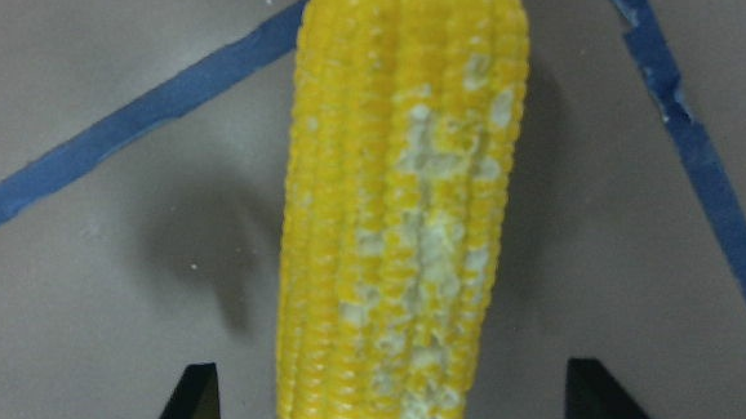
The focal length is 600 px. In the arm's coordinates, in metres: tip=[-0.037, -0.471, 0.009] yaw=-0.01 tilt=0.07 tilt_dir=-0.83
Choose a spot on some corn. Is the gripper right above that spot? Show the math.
Corn: at (411, 65)
Where the gripper would land: (388, 379)
Offset right in the image ≈ 0.002 m
Offset up in the image ≈ 0.083 m
Image right, in the arm's axes = (cos(yaw), sin(yaw)) = (cos(-0.01), sin(-0.01)) = (1.000, -0.010)
Image up, in the arm's axes = (-sin(yaw), cos(yaw)) = (0.010, 1.000)
Move = offset right · image right + offset up · image up = 0.002 · (1.000, -0.010) + 0.083 · (0.010, 1.000) = (0.003, 0.083) m
New position = tip + move = (-0.037, -0.471) + (0.003, 0.083) = (-0.034, -0.388) m
Length of the move = √(0.003² + 0.083²) = 0.083 m
Lined up (within 0.02 m)? 0.083 ≥ 0.02, so no
